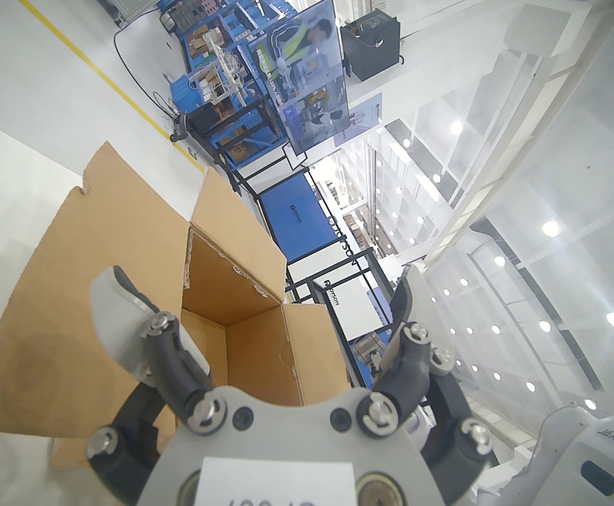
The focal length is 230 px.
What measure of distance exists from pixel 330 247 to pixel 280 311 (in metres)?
2.948

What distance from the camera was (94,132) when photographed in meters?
1.255

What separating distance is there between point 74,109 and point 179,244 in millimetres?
1651

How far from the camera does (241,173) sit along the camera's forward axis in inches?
137.27

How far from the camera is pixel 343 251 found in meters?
3.338

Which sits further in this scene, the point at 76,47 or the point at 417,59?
the point at 417,59

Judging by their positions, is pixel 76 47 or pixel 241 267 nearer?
pixel 241 267

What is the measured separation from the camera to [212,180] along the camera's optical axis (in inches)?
14.21

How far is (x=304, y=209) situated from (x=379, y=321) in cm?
196.2

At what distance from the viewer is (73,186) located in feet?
1.109

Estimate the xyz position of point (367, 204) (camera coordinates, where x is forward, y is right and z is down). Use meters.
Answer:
(6.668, 2.142, -1.520)

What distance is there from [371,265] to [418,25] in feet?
12.663

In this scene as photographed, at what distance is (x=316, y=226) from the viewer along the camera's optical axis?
350.8 cm

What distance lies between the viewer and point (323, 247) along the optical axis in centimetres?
339.9

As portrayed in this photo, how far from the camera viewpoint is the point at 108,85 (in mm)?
1551

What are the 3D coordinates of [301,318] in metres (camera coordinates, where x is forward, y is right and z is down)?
(0.520, 0.018, 0.139)

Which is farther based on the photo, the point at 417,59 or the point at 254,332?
the point at 417,59

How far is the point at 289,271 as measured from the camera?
11.395ft

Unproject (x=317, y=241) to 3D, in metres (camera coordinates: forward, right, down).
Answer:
(3.455, 0.361, -0.235)

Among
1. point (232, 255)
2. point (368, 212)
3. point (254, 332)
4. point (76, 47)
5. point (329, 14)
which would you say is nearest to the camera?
point (232, 255)

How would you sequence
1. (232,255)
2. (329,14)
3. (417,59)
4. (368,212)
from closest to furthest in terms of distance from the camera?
(232,255) < (329,14) < (417,59) < (368,212)

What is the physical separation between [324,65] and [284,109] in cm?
55.9

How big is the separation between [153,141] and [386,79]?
310.3 cm
